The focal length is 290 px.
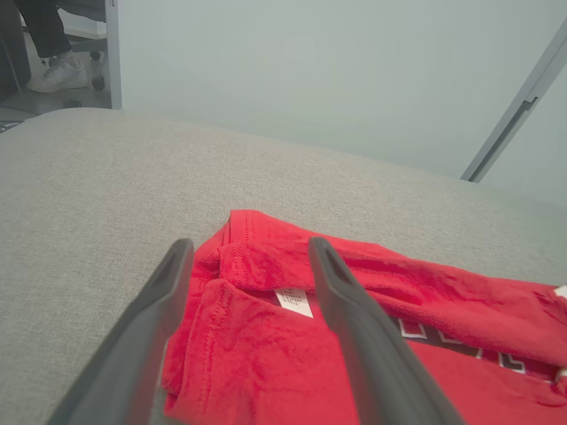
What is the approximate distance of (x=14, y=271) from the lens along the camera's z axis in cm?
17.8

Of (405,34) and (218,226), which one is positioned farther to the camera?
(405,34)

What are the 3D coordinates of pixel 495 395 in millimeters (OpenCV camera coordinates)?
(137, 118, 198)

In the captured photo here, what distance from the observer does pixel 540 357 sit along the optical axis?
21.3 centimetres

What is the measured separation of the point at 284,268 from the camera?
0.202m

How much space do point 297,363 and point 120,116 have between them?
0.403 metres

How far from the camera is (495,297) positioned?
0.233m

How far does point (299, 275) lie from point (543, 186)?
3.231 feet

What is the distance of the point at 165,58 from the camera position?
2.122 feet

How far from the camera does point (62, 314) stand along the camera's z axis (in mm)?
167

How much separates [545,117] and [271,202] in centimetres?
80.2

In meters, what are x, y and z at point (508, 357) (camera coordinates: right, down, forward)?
(0.162, 0.105, 0.222)

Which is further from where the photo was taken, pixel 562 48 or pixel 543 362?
pixel 562 48

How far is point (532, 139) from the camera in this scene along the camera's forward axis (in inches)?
30.35

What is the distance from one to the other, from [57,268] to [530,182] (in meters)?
1.084

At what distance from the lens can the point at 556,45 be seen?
24.94 inches

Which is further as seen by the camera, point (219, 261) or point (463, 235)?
point (463, 235)
